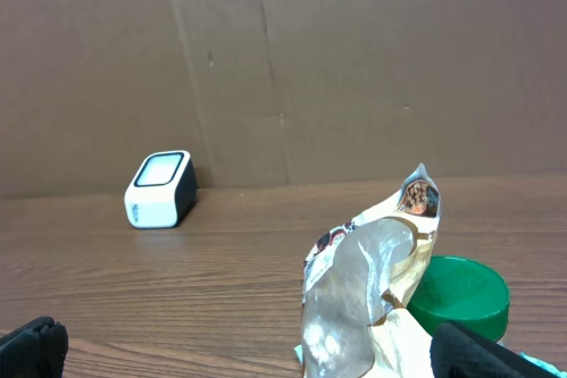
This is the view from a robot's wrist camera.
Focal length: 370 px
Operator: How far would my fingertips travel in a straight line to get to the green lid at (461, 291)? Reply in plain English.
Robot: The distance separating the green lid at (461, 291) from the fingertips is 19.6 centimetres.
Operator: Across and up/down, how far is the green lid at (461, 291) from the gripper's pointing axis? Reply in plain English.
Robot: To center the green lid at (461, 291) on the tool axis, the gripper moves 13.2 centimetres to the right and 7.9 centimetres down.
